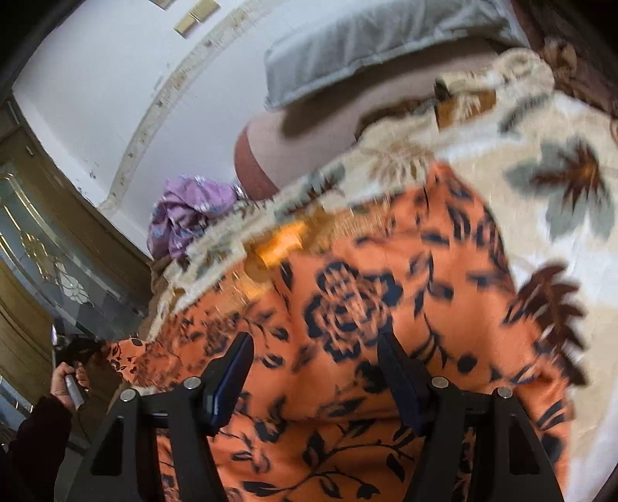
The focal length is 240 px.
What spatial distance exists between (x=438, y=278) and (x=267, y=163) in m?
0.473

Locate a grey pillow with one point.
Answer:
(367, 42)

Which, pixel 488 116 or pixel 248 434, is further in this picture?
pixel 488 116

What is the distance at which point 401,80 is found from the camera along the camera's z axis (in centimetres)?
31.9

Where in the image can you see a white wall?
[115, 96]

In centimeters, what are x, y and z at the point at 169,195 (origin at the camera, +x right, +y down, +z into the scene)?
(-38.5, -20.5, 52.9)

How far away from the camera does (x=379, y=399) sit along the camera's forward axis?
0.382 ft

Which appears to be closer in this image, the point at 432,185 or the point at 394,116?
the point at 432,185

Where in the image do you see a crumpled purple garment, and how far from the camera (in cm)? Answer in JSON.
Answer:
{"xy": [189, 214], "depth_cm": 57.4}

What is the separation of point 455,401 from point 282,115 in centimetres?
55.4

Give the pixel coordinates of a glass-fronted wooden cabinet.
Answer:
(46, 251)

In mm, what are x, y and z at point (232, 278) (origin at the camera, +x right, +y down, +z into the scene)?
(-130, 10, 365)

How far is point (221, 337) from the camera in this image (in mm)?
269

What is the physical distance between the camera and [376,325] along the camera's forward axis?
0.478ft

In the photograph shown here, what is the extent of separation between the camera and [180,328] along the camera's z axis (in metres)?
0.372

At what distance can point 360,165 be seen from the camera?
35.4 centimetres

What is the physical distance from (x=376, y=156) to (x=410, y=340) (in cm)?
31.7

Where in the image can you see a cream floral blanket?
(548, 162)

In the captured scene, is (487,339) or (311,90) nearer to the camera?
(487,339)

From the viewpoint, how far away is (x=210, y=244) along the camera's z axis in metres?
0.560

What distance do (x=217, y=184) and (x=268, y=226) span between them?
293mm

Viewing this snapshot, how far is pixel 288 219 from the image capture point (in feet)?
1.296
